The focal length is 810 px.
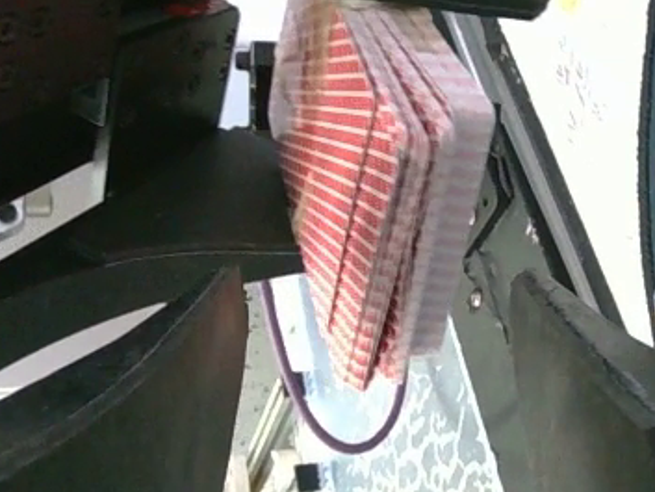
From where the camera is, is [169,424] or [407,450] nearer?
[169,424]

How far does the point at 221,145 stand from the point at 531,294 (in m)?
0.13

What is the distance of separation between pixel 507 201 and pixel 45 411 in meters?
0.43

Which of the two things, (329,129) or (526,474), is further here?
(526,474)

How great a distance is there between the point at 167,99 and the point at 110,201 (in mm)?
31

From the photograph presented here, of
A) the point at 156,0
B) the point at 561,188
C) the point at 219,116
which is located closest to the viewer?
the point at 156,0

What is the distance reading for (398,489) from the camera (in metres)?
0.66

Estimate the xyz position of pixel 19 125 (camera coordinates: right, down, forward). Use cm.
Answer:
(-6.6, -2.6, 17.7)

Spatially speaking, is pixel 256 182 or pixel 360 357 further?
pixel 256 182

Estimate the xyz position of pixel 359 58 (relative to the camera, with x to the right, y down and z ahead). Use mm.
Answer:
(6, -36, 152)

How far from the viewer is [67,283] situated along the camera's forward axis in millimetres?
178

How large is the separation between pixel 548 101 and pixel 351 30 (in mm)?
314

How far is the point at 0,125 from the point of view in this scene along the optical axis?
0.17 metres

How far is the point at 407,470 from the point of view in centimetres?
63.9

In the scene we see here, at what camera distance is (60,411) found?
0.08 metres

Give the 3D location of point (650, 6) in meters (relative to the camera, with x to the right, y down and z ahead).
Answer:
(0.148, -0.109, 0.350)

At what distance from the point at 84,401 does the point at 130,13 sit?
12.9cm

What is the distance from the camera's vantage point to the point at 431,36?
159mm

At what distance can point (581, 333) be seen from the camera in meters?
0.10

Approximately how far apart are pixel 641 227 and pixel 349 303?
9.64 inches

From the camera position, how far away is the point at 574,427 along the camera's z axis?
97 mm

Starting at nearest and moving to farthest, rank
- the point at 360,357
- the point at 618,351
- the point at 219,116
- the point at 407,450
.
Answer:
1. the point at 618,351
2. the point at 360,357
3. the point at 219,116
4. the point at 407,450

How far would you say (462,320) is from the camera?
0.54 m
